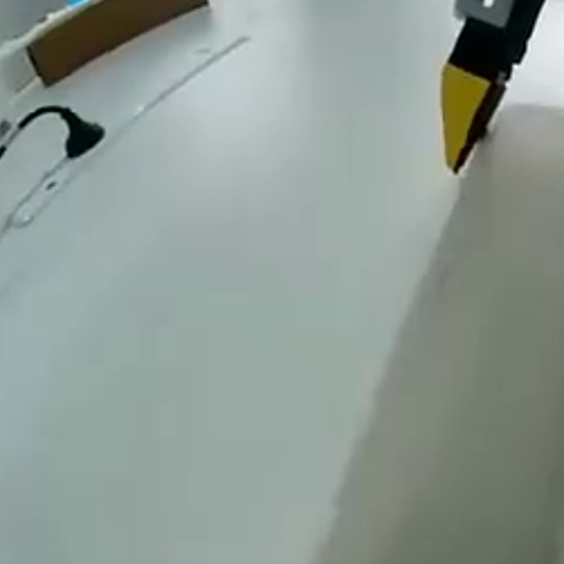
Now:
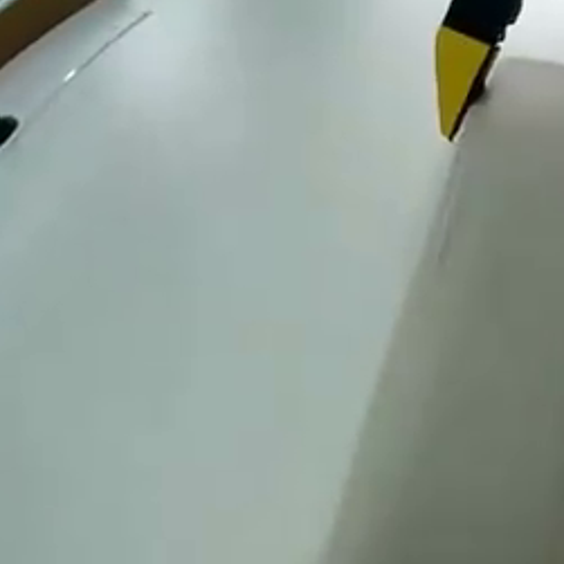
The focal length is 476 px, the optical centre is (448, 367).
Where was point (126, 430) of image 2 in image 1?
[316, 529]
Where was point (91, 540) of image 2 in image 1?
out of view
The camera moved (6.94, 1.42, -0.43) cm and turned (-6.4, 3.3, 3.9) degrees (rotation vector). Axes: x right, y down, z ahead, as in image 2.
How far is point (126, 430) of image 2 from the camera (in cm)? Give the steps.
Match in image 1: (316, 529)
Lens distortion: too large to triangulate
Depth by eye ~ 14.0 cm
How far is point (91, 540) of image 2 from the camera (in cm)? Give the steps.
Match in image 1: out of view, so can't triangulate
Depth by eye ~ 12.3 cm
